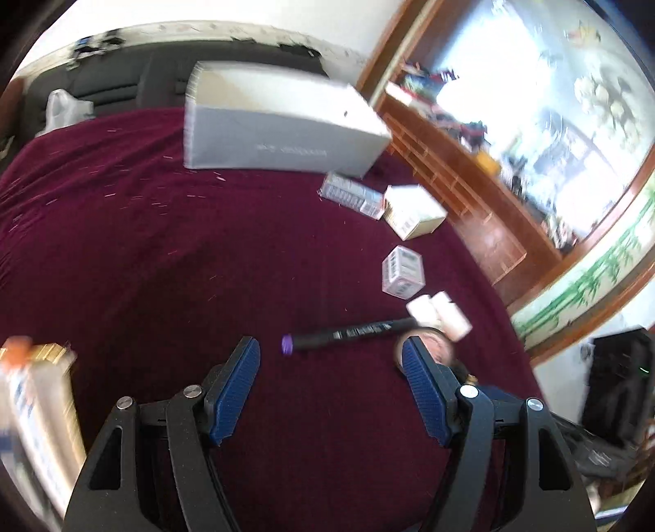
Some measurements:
**Suppose a camera move to centre the maroon cloth at (x=148, y=263) is too large. Which side of centre will the maroon cloth at (x=148, y=263) end up on, right or left?**
right

**The maroon cloth at (x=148, y=263) would end up on which side, right or left, if the picture were turned through 180°?**
right

**For a close-range photo scan at the same distance, which of the grey box at (x=249, y=115) or the small box at (x=403, y=279) would take fewer shots to cover completely?**
the small box

**Two boxes are each made to snugly fit one item, the small box at (x=403, y=279) or the grey box at (x=249, y=115). Which box is made for the grey box at (x=249, y=115), the bigger box or the smaller box?**
the bigger box

